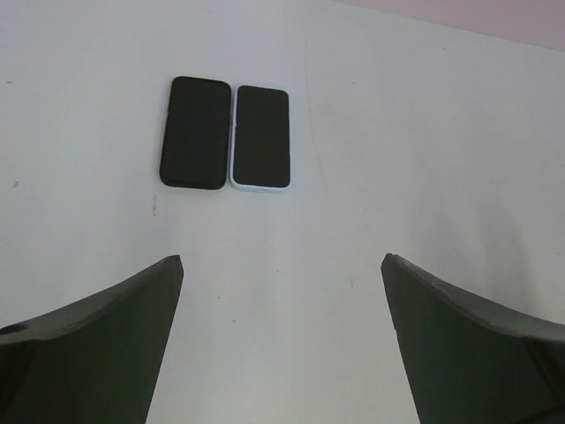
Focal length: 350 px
Compute the distance along the gripper's forward axis from the finger tips to the black phone near (197, 127). [inches] Number only.
10.5

Determine whether the black phone near (197, 127) is positioned to the right of the gripper in the frame. Yes or no?
No

